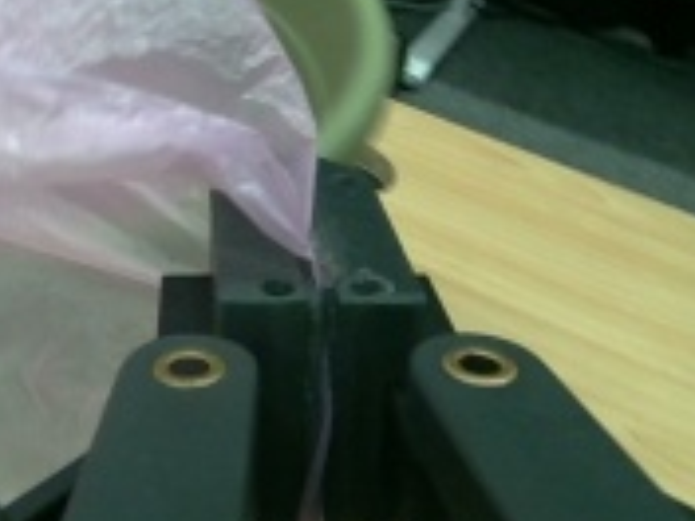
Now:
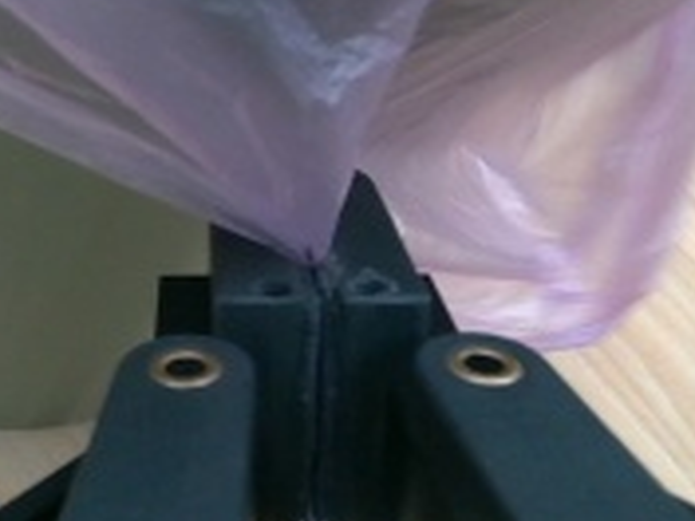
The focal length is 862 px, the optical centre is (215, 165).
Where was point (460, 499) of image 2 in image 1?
on the gripper
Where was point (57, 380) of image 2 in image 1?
out of view
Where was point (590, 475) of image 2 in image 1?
on the gripper
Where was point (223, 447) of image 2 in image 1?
on the gripper
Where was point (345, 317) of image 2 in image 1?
on the gripper
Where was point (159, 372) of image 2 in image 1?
on the gripper
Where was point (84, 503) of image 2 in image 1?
on the gripper
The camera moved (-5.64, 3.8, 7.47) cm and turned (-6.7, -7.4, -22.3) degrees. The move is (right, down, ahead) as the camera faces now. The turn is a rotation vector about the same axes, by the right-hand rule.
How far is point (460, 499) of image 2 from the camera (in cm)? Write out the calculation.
In image 1: it moves with the camera, so can't triangulate
Depth by eye ≈ 6.2 cm
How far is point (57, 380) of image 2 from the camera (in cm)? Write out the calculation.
In image 1: out of view, so can't triangulate
Depth by eye ≈ 18.5 cm
